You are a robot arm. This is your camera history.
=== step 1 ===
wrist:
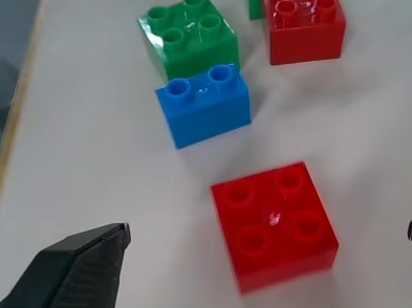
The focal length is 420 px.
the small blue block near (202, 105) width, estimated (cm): 3.2
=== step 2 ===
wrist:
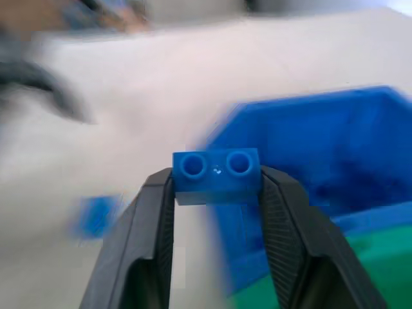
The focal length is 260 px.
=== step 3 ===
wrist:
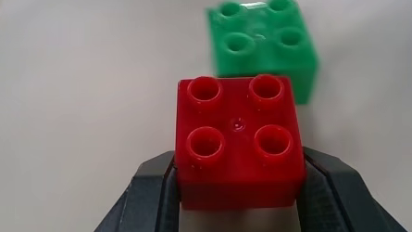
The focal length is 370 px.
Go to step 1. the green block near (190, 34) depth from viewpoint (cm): 17.0
